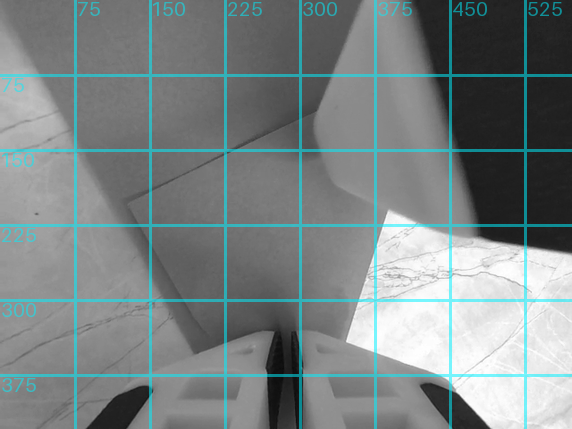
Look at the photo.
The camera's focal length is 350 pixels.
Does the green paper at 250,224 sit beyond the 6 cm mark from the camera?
Yes
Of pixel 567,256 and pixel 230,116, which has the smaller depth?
Pixel 230,116 is nearer the lens.
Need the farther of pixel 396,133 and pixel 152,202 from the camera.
The farther one is pixel 152,202.
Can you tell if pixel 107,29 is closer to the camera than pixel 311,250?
Yes
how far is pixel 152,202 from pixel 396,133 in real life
Around 5.2 cm, point to point.
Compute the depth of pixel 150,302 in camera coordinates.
That's 8.0 cm.
